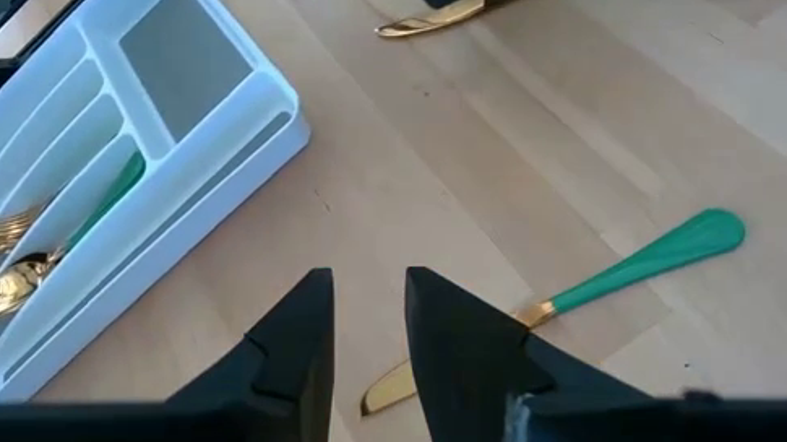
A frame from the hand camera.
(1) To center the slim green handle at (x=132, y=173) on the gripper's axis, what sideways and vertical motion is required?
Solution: Left by 16.9 cm, then down by 7.6 cm.
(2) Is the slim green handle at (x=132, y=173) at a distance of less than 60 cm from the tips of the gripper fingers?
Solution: Yes.
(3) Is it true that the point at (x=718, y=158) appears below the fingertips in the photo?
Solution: No.
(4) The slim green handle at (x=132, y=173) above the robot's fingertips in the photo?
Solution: Yes.
